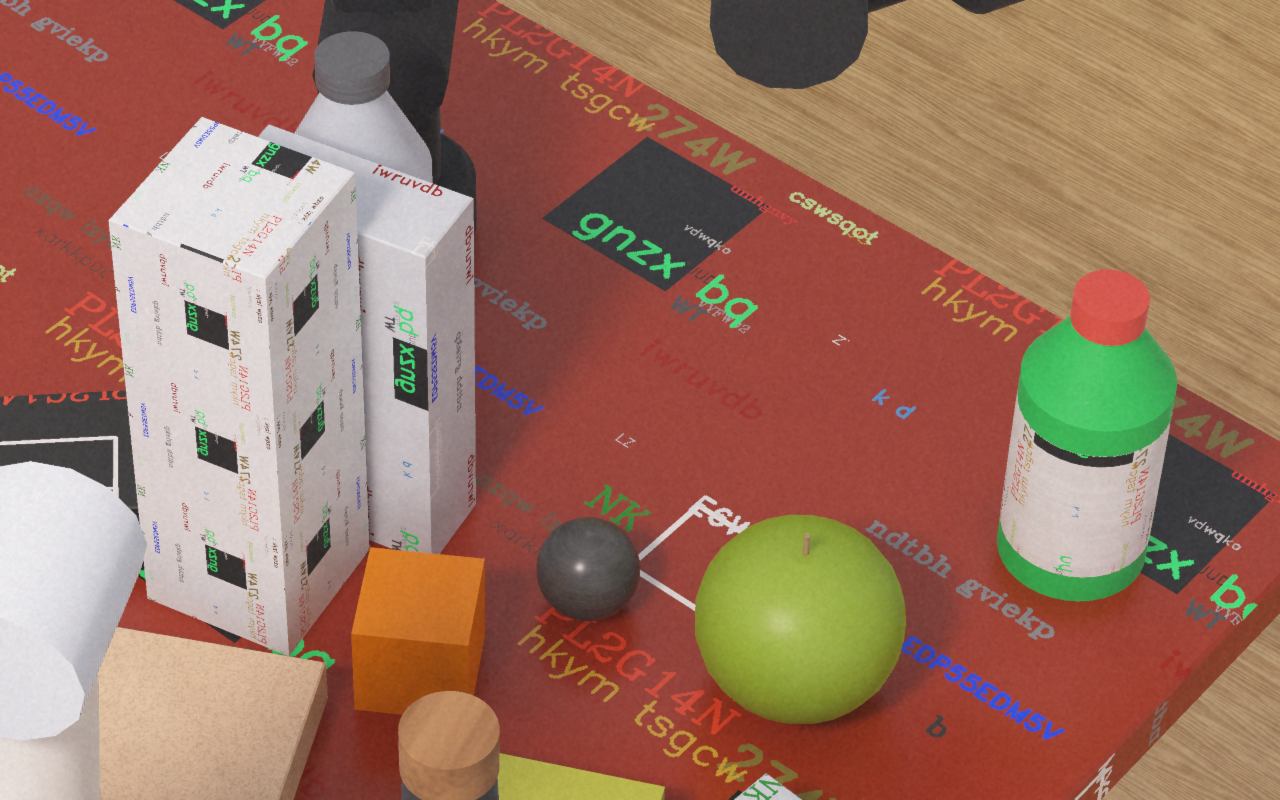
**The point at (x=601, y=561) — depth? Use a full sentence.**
The camera sees the point at (x=601, y=561) at a depth of 1.50 m.

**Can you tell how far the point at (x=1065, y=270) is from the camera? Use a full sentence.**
In camera coordinates, the point at (x=1065, y=270) has a depth of 3.00 m.

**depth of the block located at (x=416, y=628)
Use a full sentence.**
The block located at (x=416, y=628) has a depth from the camera of 1.46 m.

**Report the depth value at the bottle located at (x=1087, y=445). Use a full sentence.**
The range from the camera to the bottle located at (x=1087, y=445) is 1.47 m.

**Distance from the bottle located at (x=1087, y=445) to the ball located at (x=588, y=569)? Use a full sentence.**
A string stretched from the ball located at (x=588, y=569) to the bottle located at (x=1087, y=445) would measure 0.21 m.

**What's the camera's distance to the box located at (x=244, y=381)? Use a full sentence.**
The z-distance from the camera to the box located at (x=244, y=381) is 1.40 m.

